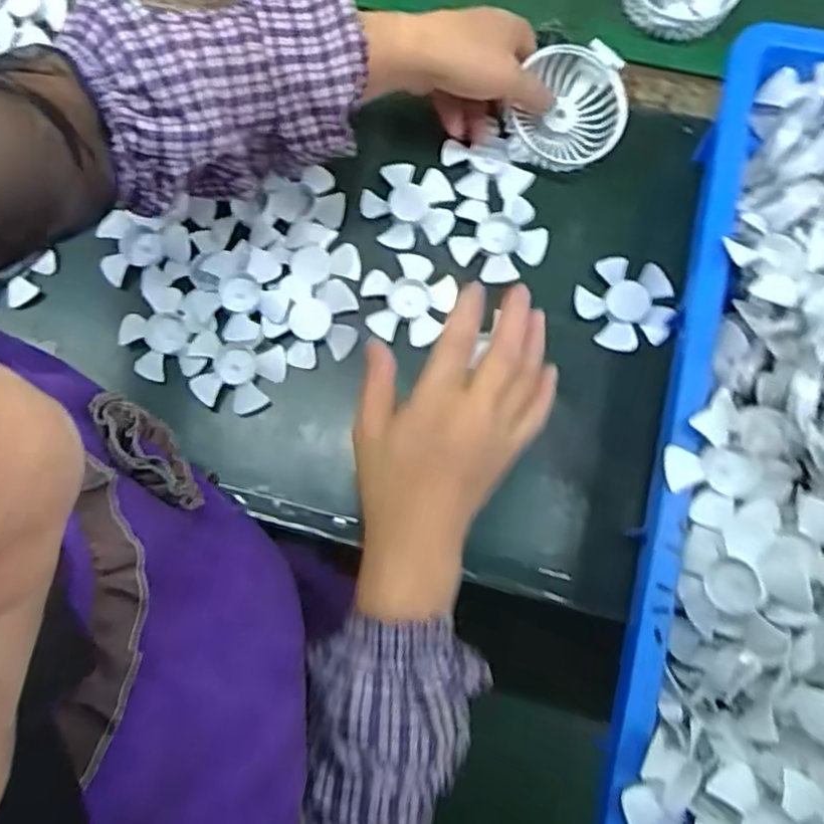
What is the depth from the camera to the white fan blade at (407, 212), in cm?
52.9
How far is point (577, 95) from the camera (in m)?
0.510
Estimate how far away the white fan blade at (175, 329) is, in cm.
51.2
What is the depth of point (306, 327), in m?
0.501
